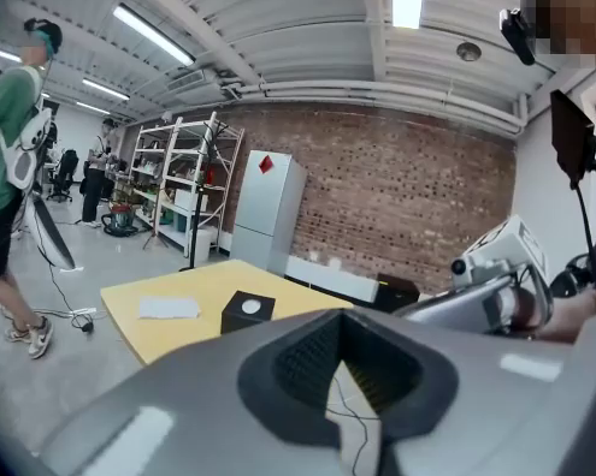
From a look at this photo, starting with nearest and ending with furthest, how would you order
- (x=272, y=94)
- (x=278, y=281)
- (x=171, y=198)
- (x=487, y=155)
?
1. (x=278, y=281)
2. (x=487, y=155)
3. (x=272, y=94)
4. (x=171, y=198)

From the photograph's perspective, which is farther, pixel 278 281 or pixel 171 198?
pixel 171 198

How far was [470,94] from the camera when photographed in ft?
3.74

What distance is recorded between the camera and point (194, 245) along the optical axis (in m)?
2.01

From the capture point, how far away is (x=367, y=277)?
6.734ft

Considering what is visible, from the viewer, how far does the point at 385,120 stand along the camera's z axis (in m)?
1.77

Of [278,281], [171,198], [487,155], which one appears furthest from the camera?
[171,198]

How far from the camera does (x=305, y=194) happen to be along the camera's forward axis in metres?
2.31

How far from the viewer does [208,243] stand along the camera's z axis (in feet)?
8.28

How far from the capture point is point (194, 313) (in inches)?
18.82

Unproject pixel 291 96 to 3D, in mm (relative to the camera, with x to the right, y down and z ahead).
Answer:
(-161, -1909, 2080)

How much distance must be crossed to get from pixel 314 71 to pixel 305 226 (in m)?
2.14

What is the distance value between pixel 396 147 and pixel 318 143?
3.279 ft

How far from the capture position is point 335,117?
2.04 metres

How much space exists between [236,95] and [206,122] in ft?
2.40

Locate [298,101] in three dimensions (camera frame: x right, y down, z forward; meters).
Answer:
(-0.079, -1.978, 2.250)

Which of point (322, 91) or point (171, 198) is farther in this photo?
point (171, 198)

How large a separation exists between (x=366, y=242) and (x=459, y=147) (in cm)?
162.7

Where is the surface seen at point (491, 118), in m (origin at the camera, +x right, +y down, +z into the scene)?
(2.009, -1.265, 0.992)

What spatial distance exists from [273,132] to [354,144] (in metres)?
1.23

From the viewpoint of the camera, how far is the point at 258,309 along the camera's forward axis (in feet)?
1.50

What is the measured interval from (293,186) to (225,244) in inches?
63.14

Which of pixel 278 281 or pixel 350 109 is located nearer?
pixel 278 281
